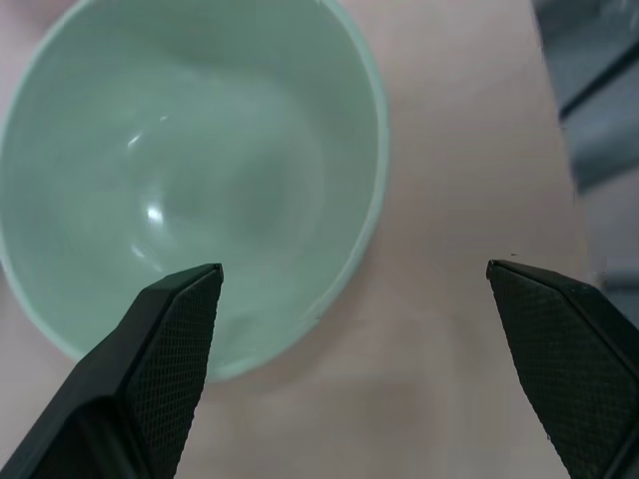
**Question:** Depth estimate for point <239, 168>, please. Answer in mm. A rough figure will do. Digits only.
**Answer:** 164

**Question:** Report the point-to-point distance between point <481, 112> and point <383, 429>. Answer in mm. A rough figure will do. Digits only.
**Answer:** 124

**Question:** Need depth of point <472, 90> from the camera. Answer in mm. A rough figure will do. Digits only.
**Answer:** 151

